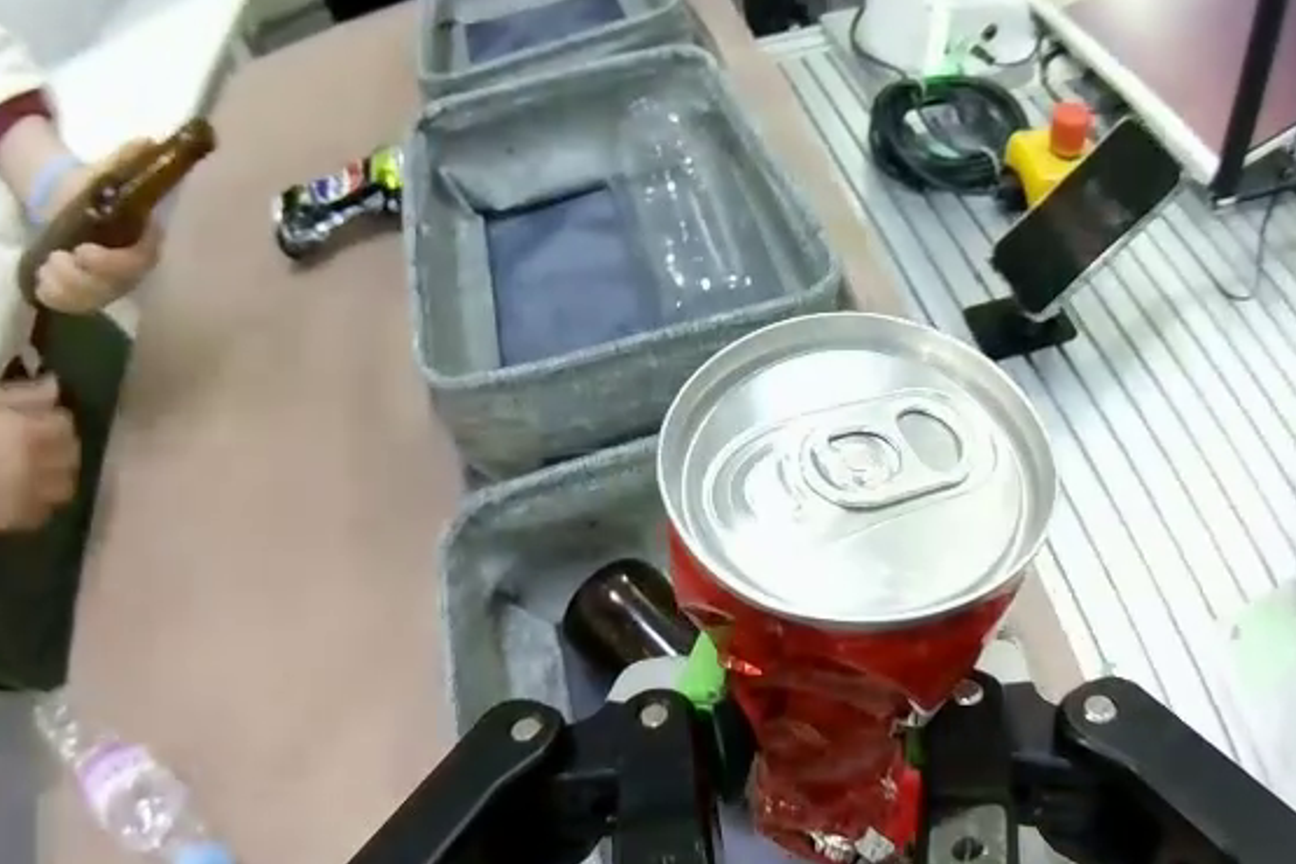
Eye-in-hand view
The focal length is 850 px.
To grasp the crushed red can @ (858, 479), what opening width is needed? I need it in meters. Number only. 0.044
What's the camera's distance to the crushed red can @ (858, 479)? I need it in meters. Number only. 0.103
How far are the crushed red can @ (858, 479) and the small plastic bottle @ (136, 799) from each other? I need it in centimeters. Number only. 43.1
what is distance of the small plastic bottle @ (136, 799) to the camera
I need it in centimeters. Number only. 33.4
